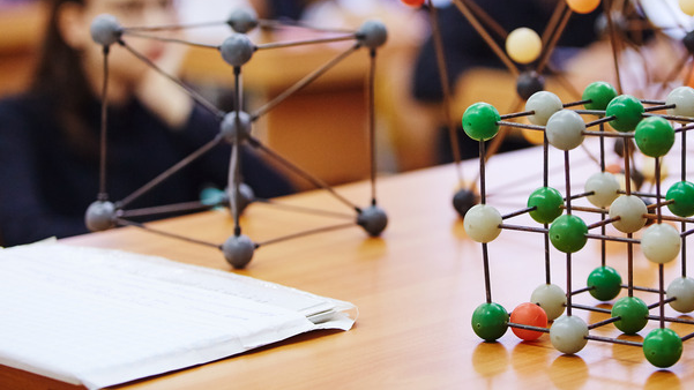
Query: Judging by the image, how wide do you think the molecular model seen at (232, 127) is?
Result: Probably around 24.0cm.
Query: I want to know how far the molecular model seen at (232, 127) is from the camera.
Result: That's 132.9cm.
